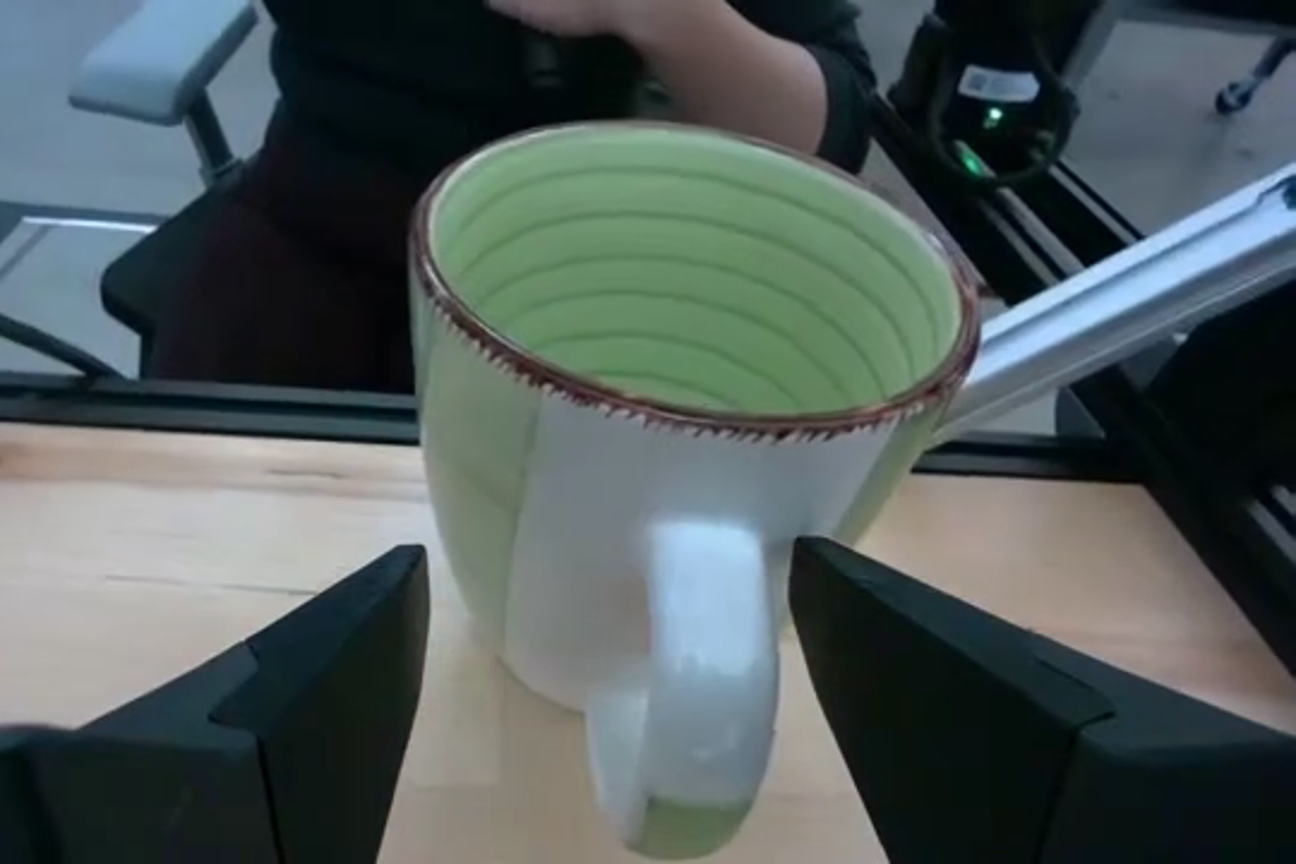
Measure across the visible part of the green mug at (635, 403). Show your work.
Real size ≈ 11.7 cm
Endpoints: (507, 662), (764, 144)
Size in the image = √((764 - 507)² + (662 - 144)²) = 578 px
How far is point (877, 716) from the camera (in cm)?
8.4
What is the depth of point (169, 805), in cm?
4.7
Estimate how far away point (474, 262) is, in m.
0.15
